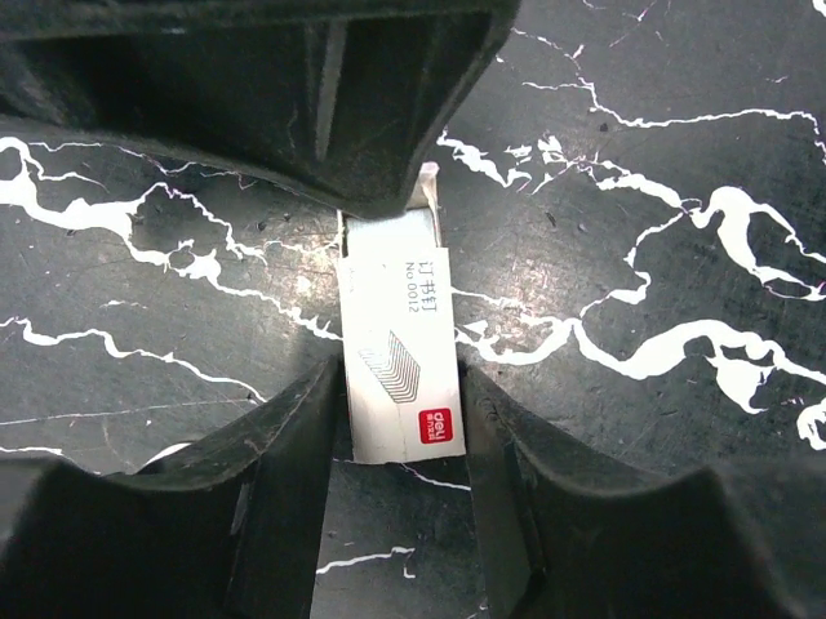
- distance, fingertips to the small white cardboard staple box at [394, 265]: 36 mm
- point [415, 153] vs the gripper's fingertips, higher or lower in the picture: higher
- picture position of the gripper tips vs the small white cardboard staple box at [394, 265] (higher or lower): lower
